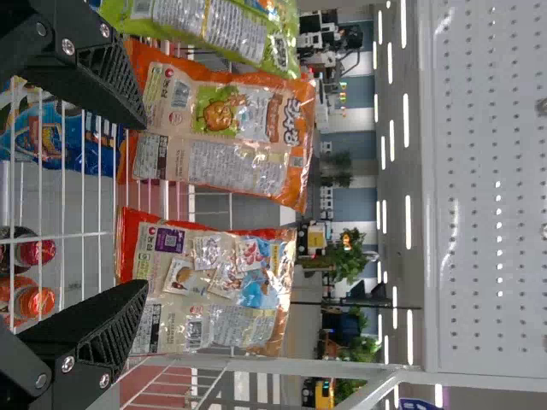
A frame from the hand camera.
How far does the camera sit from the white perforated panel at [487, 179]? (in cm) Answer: 39.3 cm or so.
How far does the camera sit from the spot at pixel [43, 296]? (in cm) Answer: 42.8 cm or so.
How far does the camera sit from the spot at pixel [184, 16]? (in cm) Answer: 36.4 cm or so.
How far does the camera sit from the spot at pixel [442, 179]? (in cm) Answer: 40.2 cm or so.
